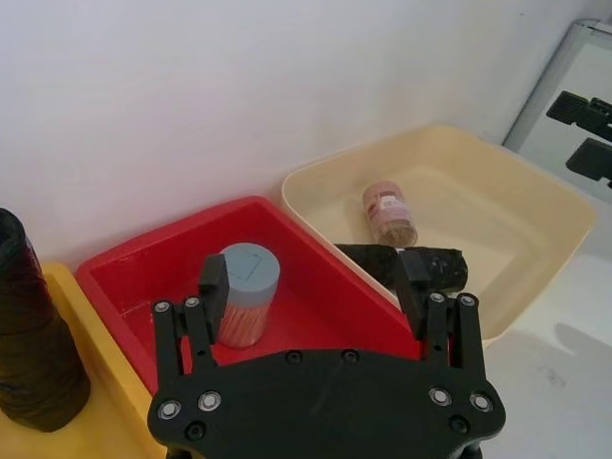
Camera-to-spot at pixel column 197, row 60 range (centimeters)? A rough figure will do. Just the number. 28
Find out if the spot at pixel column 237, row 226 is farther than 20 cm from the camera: Yes.
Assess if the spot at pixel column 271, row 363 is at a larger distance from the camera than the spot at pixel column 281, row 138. No.
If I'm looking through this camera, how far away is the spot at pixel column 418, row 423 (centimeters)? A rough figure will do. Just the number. 10
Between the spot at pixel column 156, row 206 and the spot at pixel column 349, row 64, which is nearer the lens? spot at pixel column 156, row 206
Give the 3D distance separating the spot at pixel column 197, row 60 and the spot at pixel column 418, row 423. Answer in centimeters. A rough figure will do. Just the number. 27
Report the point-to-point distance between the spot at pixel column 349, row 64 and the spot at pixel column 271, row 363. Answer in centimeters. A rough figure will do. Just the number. 35
